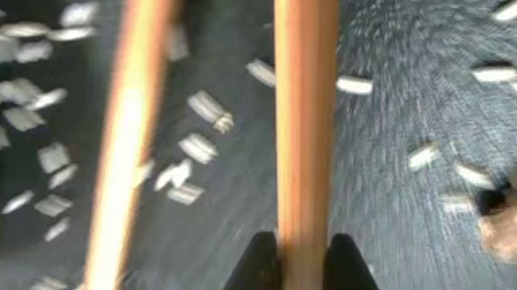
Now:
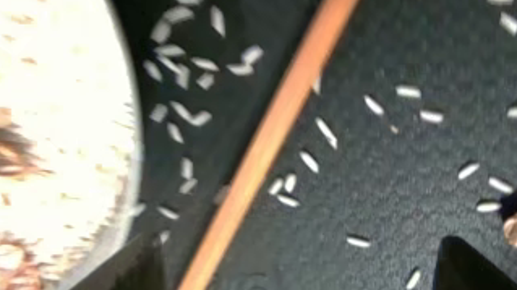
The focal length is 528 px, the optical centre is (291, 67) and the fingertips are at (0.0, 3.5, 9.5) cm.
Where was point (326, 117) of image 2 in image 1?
[201, 94]
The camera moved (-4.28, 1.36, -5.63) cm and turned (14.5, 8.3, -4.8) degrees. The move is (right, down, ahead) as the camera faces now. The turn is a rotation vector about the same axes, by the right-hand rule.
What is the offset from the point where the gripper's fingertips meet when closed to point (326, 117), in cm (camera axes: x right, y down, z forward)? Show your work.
In image 1: (201, 94)
Lens distortion: small
With the camera's turn undone = (201, 94) rotated by (-14.5, -8.3, 4.8) degrees = (105, 225)
Shift in x = 105 − 326 = -221 px
Pixels from centre = 105 − 291 = -186 px
Depth = (focal length × move right − pixels from centre × move ahead) / shift = (528 × (-4.28) − (-186) × (-5.63)) / (-221) = (-2259.84 − 1047.18) / (-221) = -3307.02 / (-221) = 15.0 cm
Right of the camera = (x − centre x) × depth / focal length = (326 − 291) × 15.0 / 528 = 1.0 cm
Down from the camera = (y − centre y) × depth / focal length = (117 − 67) × 15.0 / 528 = 1.4 cm
Offset = (right, down, depth) − fingertips = (1.0, 1.4, 15.0) − (0.0, 3.5, 9.5) = (1.0, -2.1, 5.5) cm
Between the fingers? no
